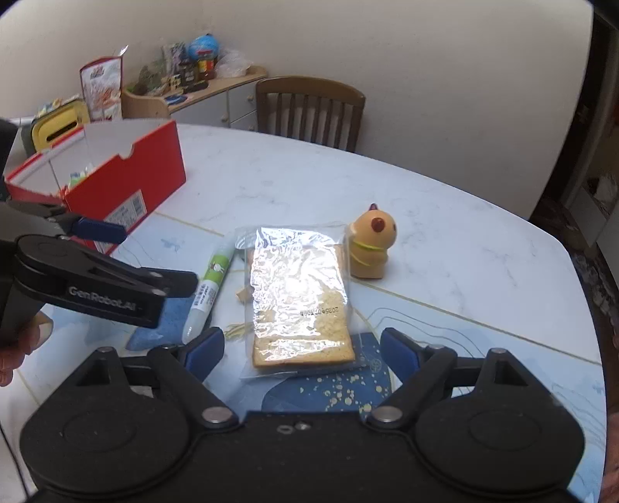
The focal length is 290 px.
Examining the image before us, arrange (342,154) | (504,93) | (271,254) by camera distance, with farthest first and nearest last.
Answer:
(504,93) > (342,154) > (271,254)

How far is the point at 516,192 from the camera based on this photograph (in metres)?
0.963

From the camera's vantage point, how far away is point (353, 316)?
0.890 ft

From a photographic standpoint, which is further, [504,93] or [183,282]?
[504,93]

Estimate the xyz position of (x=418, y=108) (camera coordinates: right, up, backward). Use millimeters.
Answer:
(442, 604, -931)

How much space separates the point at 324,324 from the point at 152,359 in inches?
6.22

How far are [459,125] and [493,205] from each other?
69.0 cm

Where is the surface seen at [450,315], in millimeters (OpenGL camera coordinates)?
(155, -54, -275)

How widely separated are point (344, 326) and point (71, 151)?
59.1cm

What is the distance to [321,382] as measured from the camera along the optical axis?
22.4 centimetres

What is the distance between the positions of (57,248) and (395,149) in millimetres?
1197

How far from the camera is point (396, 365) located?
4.39 inches

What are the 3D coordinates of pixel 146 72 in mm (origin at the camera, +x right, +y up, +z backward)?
(-545, 665, -722)

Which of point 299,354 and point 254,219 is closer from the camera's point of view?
point 299,354

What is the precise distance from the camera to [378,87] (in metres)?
0.938

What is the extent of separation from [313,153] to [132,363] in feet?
1.630

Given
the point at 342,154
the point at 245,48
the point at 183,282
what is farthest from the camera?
the point at 245,48

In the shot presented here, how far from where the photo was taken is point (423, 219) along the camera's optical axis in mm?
386

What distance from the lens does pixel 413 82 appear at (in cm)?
87.0

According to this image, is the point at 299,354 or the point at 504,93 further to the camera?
the point at 504,93

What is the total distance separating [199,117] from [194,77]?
1.062 ft

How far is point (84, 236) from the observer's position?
0.181 metres

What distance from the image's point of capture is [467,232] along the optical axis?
37.3 cm
